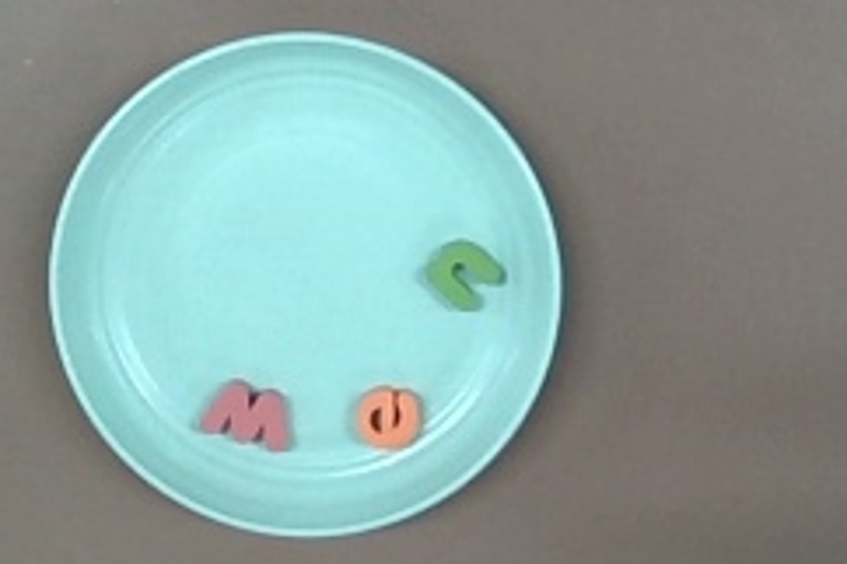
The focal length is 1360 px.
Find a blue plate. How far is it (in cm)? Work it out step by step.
Position in the image: (260, 208)
Opposite edges: (50, 285), (561, 285)
Size in pixels = 561 − 50 = 511 px
Actual size ≈ 19.8 cm
Depth = focal length × actual size / size in pixels = 1360 × 19.8 / 511 = 52.7 cm
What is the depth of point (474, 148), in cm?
52.4
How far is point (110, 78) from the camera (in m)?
0.542
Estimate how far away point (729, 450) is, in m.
0.554
